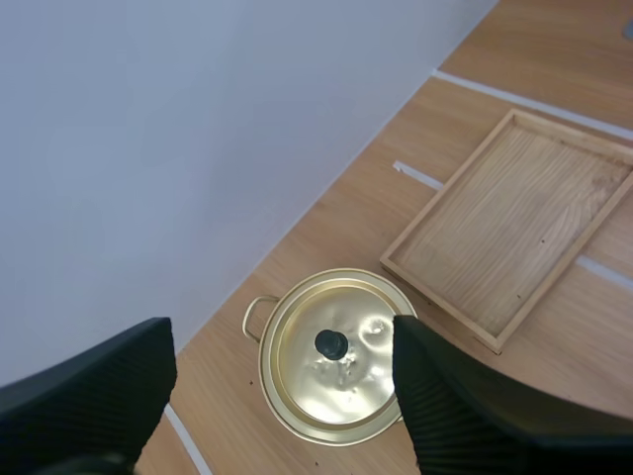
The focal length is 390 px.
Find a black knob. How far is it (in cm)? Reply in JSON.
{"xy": [330, 343], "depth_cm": 35.2}
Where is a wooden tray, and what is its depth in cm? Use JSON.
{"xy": [510, 220], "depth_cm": 43.6}
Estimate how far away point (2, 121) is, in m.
0.272
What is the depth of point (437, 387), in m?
0.080
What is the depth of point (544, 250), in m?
0.407
